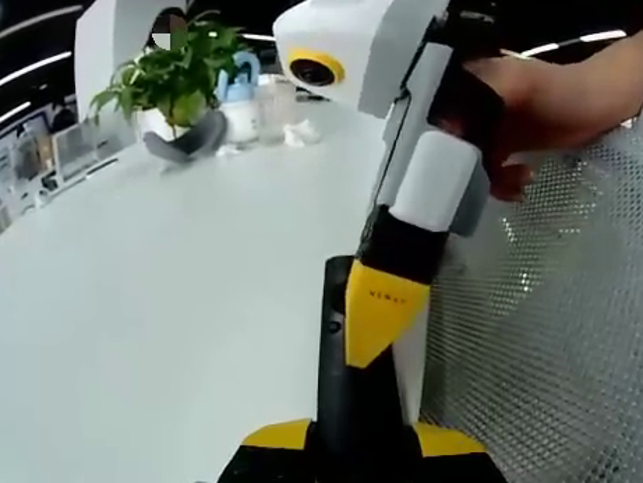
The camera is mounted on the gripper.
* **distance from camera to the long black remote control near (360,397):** 10.9 cm
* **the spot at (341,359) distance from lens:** 12.4 cm
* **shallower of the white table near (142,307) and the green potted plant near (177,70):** the white table
